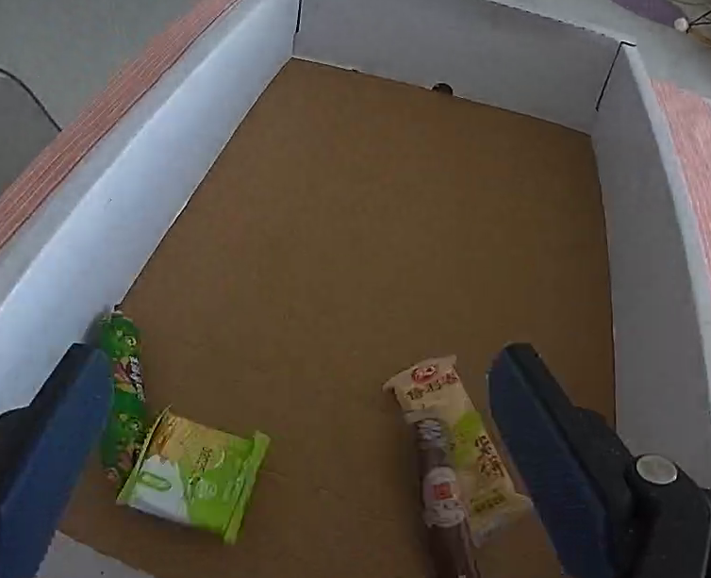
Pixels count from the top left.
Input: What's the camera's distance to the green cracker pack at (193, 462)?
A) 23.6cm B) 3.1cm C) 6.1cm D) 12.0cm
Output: A
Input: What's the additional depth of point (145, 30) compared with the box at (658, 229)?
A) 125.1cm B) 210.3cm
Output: A
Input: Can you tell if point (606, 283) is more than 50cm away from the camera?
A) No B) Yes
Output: A
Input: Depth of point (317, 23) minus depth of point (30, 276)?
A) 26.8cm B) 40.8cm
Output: A
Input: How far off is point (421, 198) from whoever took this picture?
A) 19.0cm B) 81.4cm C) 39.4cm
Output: C
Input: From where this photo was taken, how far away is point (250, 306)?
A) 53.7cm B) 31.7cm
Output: B
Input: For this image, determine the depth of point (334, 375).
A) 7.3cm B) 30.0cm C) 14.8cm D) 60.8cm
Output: B
